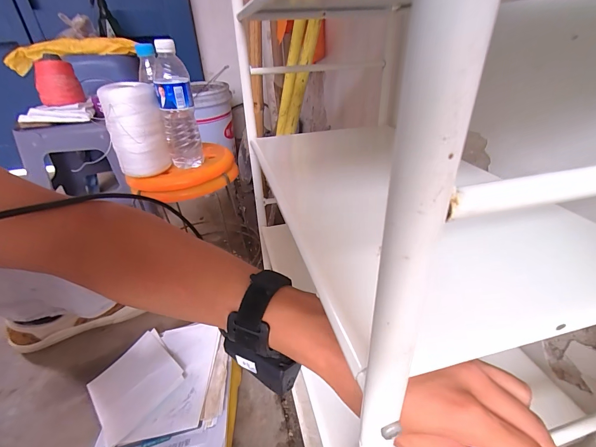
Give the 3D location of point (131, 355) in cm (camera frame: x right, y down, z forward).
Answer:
(-30.7, 24.2, 57.6)

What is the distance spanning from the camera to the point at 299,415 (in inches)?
17.92

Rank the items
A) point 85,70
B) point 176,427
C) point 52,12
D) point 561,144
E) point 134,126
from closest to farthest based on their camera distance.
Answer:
point 561,144
point 176,427
point 134,126
point 85,70
point 52,12

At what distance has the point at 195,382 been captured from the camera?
1.586 ft

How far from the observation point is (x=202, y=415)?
43.5cm

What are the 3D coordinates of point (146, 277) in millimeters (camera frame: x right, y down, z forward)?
(-125, 45, 258)

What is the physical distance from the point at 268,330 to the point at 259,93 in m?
0.857

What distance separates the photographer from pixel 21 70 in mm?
1047

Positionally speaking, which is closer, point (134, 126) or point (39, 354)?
point (134, 126)

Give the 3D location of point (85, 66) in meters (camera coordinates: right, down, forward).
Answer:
(-0.713, -0.528, 1.047)

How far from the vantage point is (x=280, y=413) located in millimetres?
494

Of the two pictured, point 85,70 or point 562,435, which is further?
point 85,70

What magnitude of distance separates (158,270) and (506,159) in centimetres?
37.5

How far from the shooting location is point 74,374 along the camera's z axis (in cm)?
57.3

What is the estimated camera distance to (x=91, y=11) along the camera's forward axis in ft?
3.758

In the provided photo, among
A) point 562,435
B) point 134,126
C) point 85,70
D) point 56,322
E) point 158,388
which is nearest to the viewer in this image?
point 562,435

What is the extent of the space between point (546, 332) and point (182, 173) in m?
0.606

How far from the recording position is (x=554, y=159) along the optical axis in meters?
0.309

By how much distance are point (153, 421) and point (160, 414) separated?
1.2cm

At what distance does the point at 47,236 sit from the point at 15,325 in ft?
1.685

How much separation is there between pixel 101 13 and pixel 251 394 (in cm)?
138.6

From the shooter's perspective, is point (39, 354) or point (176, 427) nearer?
point (176, 427)

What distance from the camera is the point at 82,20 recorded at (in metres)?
1.104
